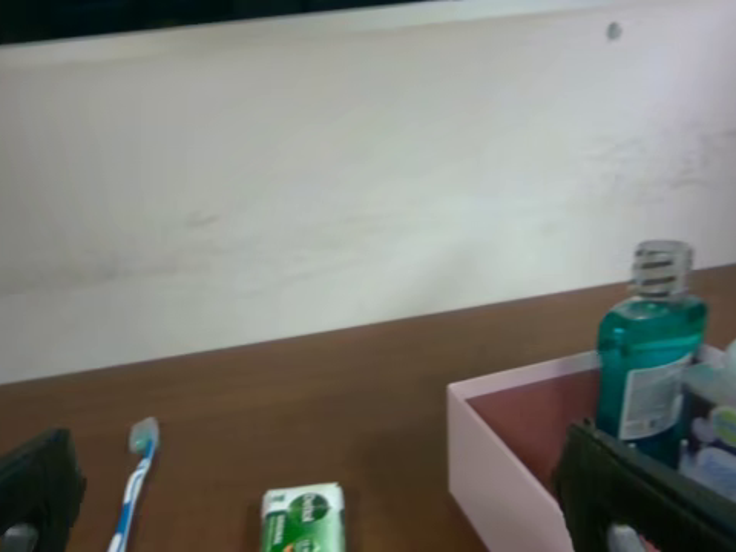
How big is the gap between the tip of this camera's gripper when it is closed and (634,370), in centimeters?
31.1

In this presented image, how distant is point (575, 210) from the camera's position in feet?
2.28

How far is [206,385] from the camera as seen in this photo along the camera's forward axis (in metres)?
0.55

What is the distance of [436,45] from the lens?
0.59 meters

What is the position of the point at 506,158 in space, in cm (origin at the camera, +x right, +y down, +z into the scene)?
(17.4, -14.9, 65.0)

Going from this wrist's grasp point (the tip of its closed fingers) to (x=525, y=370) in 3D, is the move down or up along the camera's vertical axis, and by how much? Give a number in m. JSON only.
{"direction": "down", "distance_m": 0.033}

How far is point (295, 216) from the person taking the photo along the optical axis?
609mm

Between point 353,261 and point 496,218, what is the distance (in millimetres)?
197

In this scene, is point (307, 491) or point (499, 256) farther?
point (499, 256)

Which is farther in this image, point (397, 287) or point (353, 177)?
point (397, 287)

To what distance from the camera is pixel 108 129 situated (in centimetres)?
53.0

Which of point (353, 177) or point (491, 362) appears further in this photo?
point (353, 177)

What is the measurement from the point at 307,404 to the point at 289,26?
1.343 feet

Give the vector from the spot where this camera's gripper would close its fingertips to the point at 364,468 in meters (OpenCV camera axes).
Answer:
(0.006, 0.125, 0.316)

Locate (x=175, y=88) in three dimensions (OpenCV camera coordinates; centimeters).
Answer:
(-21.4, -20.9, 53.5)

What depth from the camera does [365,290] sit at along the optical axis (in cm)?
66.1

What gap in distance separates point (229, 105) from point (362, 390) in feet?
1.15

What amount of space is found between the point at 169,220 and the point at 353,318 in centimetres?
26.6

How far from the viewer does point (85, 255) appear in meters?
0.56

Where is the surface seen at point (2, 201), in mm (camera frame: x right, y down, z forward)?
(-413, -84, 523)

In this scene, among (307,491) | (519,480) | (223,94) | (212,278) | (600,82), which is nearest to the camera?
(519,480)

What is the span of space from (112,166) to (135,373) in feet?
0.82

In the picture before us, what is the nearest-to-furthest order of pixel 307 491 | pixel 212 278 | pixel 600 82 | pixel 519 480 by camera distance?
pixel 519 480, pixel 307 491, pixel 212 278, pixel 600 82

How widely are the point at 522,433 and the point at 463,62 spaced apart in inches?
16.93

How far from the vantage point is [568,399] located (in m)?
0.39

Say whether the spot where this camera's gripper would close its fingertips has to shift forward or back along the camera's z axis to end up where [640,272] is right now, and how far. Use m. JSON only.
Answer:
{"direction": "forward", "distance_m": 0.243}

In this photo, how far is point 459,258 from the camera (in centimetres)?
67.8
